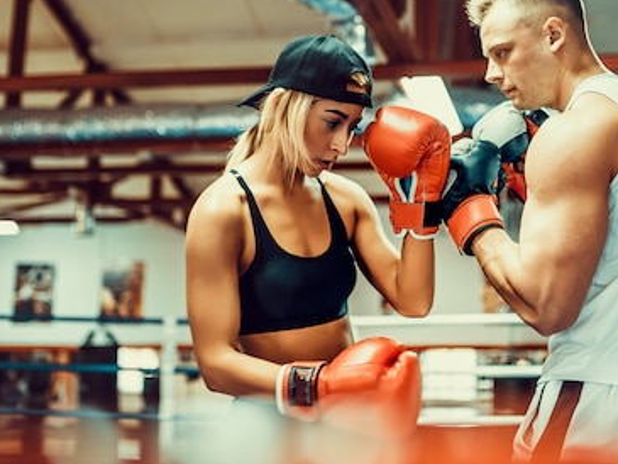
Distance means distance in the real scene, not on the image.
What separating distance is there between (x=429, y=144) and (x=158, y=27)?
7294mm

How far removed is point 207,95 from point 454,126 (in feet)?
13.1

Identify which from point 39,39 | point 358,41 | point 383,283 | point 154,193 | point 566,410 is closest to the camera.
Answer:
point 566,410

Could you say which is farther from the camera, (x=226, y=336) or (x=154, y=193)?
(x=154, y=193)

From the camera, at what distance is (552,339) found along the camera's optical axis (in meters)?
1.57

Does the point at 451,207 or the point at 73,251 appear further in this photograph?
the point at 73,251

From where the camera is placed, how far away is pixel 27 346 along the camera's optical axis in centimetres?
1285

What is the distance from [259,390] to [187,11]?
23.4 feet

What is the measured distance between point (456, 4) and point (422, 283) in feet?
17.9

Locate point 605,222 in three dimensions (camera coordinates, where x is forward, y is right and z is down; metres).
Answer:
(1.41, 0.45, -0.01)

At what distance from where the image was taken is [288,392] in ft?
5.16

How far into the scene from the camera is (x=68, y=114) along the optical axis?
7.66 m

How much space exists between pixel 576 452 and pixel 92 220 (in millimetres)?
9968

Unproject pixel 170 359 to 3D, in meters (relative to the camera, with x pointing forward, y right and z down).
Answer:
(4.85, -0.70, 0.65)

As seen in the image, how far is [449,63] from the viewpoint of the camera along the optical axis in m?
6.09

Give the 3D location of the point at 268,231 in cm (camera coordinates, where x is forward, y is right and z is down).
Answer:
(172, -7, 0)

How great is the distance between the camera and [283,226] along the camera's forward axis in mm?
1767

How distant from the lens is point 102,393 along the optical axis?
11.8 metres

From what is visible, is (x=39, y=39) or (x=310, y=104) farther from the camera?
(x=39, y=39)

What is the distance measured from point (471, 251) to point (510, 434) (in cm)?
346

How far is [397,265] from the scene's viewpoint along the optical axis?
1898mm

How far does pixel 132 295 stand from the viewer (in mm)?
13344

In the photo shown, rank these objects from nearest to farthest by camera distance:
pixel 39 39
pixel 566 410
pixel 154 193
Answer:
pixel 566 410, pixel 39 39, pixel 154 193
